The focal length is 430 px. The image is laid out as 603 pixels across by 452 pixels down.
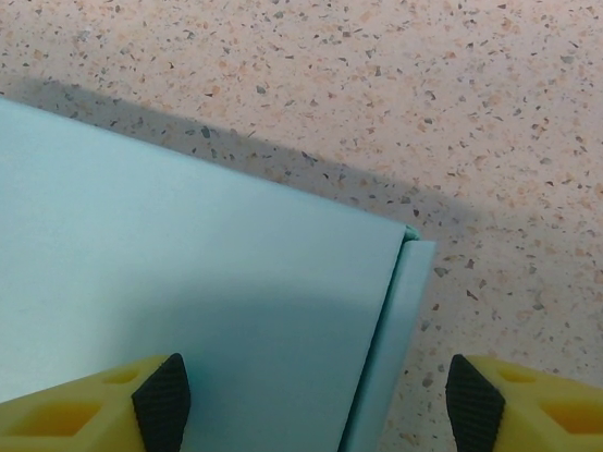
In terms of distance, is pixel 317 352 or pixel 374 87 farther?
pixel 374 87

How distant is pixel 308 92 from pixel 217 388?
0.359 ft

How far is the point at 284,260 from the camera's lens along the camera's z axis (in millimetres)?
103

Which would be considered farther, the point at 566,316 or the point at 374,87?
the point at 374,87

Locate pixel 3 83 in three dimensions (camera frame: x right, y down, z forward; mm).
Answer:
(-121, -58, 173)

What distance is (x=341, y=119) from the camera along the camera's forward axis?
0.156 metres

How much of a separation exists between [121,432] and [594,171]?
158mm

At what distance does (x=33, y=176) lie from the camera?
11.3 cm

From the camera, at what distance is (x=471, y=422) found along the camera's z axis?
0.266ft

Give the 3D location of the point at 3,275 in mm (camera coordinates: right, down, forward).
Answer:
(-75, 12, 108)

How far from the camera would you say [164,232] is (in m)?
0.107

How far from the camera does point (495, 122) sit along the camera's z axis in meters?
0.150

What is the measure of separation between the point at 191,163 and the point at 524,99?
0.397ft

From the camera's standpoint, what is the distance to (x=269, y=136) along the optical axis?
0.513 feet

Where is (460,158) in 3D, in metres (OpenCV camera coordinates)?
(0.056, -0.024, 0.148)

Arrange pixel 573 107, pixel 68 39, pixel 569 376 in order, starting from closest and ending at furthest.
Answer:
1. pixel 569 376
2. pixel 573 107
3. pixel 68 39

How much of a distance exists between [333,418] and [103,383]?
0.049 metres

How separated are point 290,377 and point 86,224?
0.064 m

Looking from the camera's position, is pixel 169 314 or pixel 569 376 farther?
pixel 569 376

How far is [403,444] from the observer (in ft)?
0.413

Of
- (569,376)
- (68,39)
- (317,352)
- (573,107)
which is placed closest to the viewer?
(317,352)

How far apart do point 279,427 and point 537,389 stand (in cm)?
5.4

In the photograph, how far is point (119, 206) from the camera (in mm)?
109
